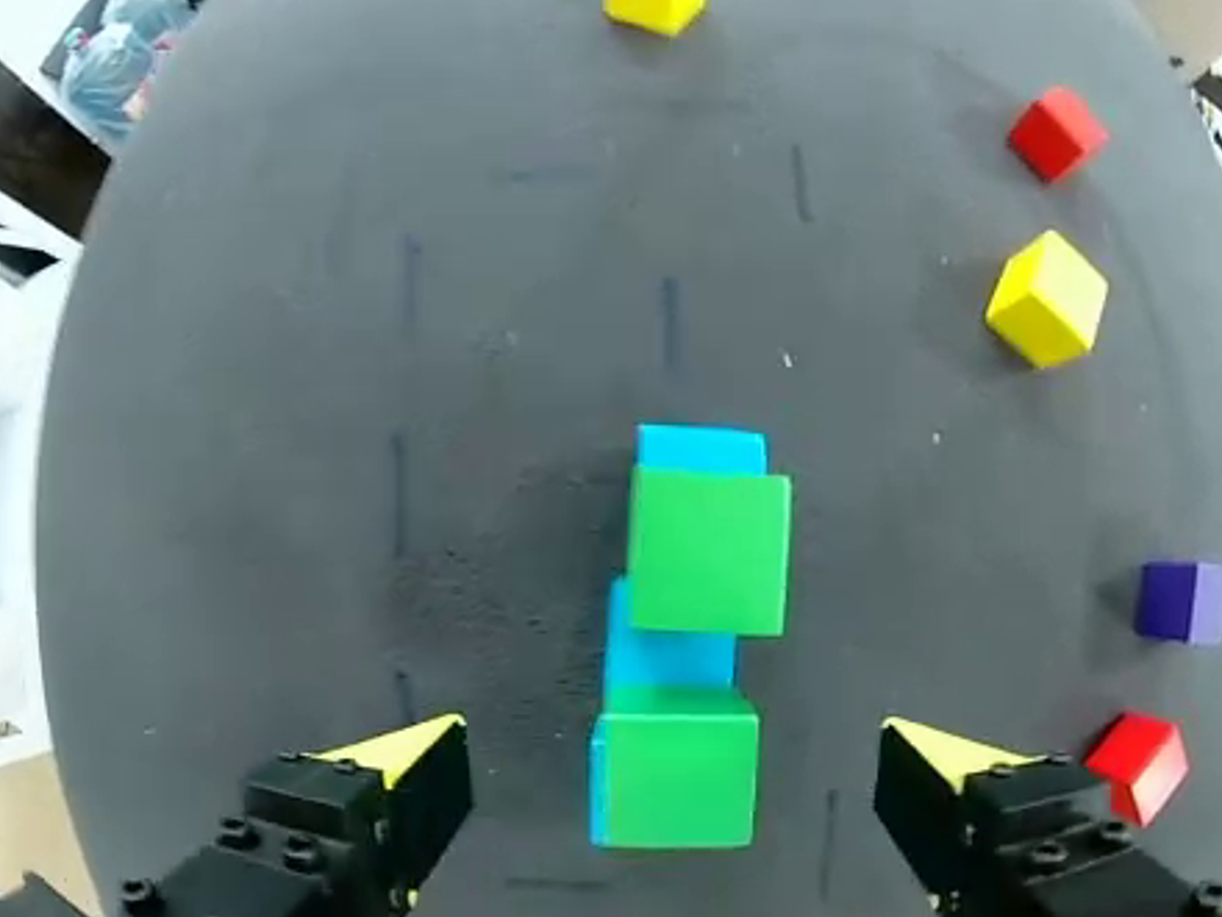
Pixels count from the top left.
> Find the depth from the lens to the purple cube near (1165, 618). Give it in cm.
16.1 cm
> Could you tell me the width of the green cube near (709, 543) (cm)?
3.0 cm
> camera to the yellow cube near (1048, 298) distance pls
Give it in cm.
15.0 cm
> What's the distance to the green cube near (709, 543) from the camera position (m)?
0.109 m
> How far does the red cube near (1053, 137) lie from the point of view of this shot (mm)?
165 mm
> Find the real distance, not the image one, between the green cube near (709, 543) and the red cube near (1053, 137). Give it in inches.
8.9 in
